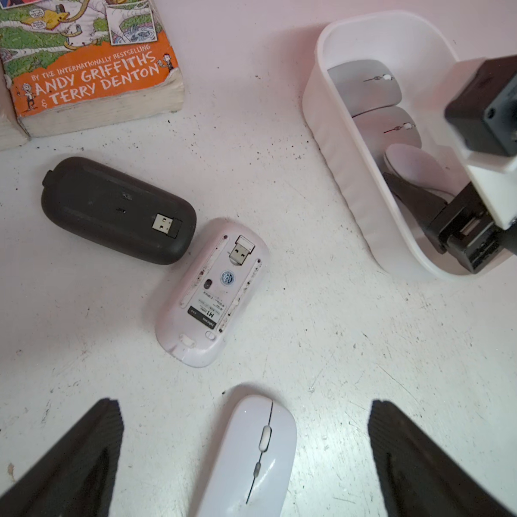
Input: Scanning the camera image from right to left, does the upside-down black mouse @ (117, 210) show up later than the gripper?
Output: yes
Input: If the photo were cut vertically halfway between the upside-down black mouse @ (117, 210) and the upside-down white mouse @ (210, 290), would the upside-down black mouse @ (117, 210) be on the right or left piece?
Output: left
